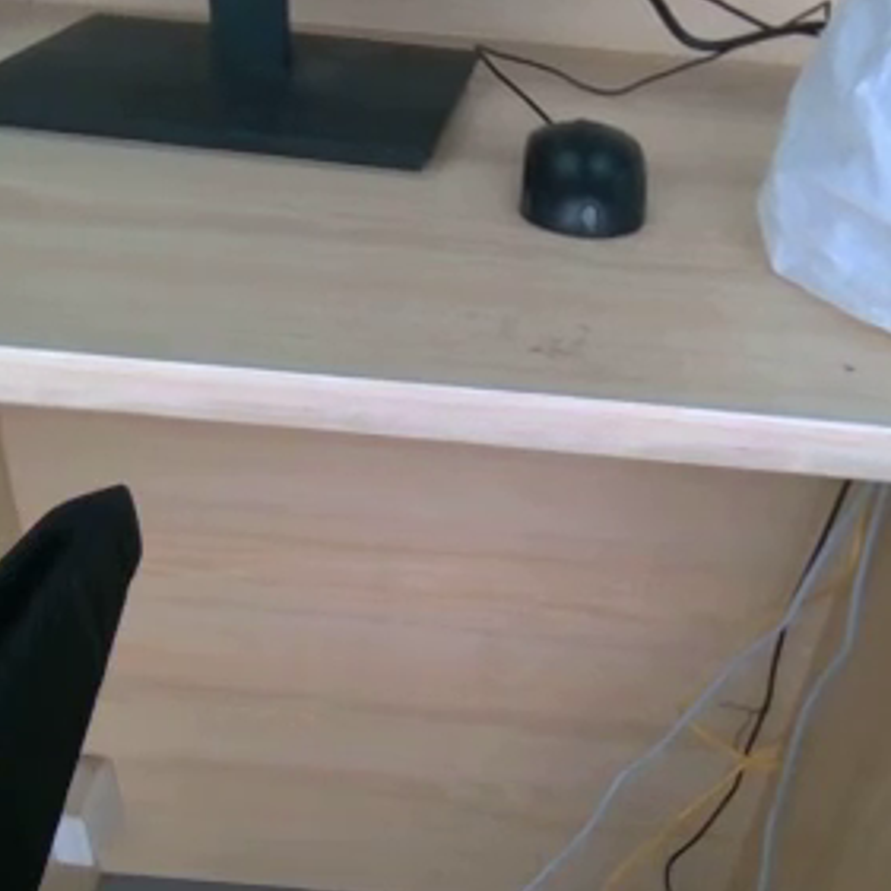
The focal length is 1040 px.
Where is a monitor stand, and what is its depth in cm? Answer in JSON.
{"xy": [229, 84], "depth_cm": 48.8}
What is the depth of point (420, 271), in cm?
36.1
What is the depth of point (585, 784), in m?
1.02
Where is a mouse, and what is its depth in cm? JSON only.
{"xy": [581, 163], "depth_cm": 39.6}
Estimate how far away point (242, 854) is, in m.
1.13
